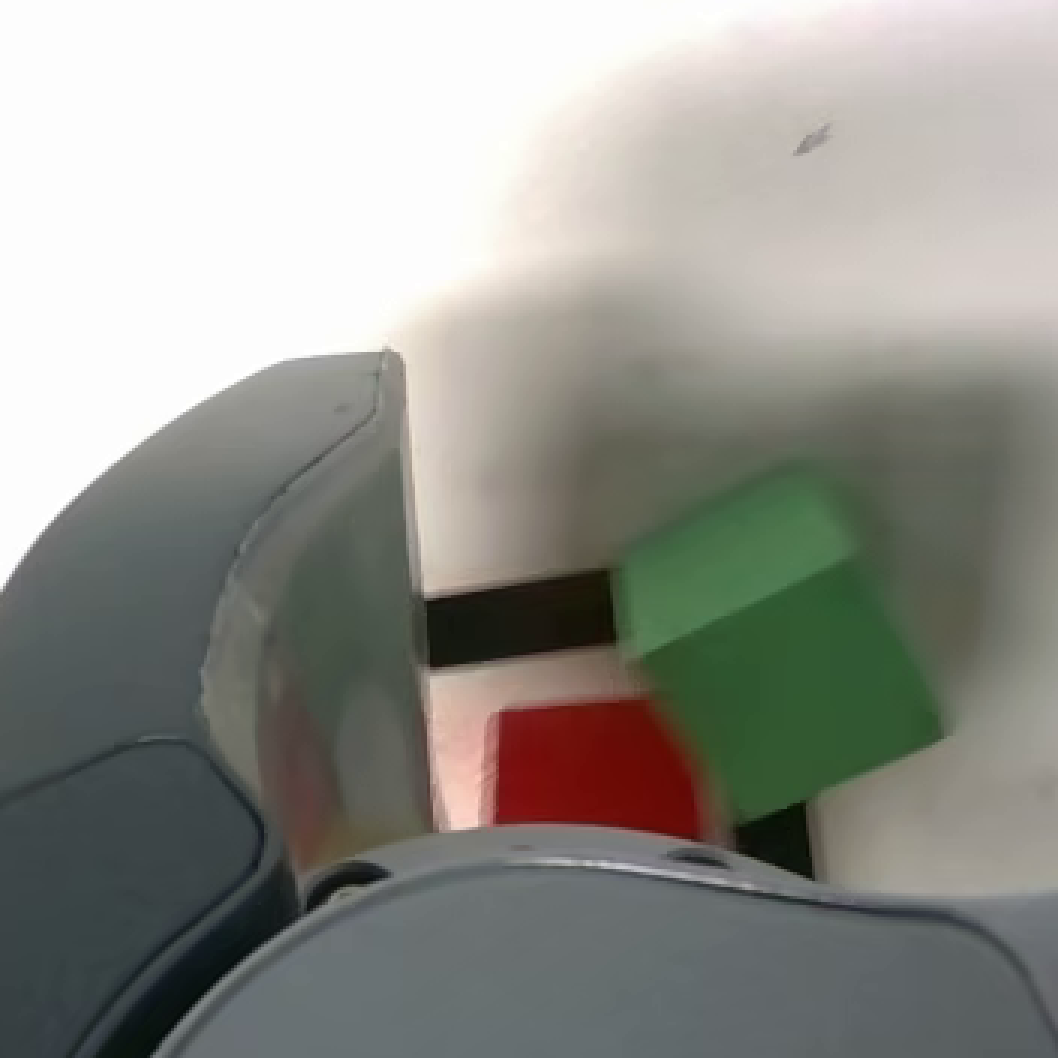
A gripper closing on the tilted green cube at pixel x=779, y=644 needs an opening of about 0.038 meters.
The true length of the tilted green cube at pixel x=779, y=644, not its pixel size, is 0.054 meters.
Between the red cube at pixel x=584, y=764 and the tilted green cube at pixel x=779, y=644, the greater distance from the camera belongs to the red cube.
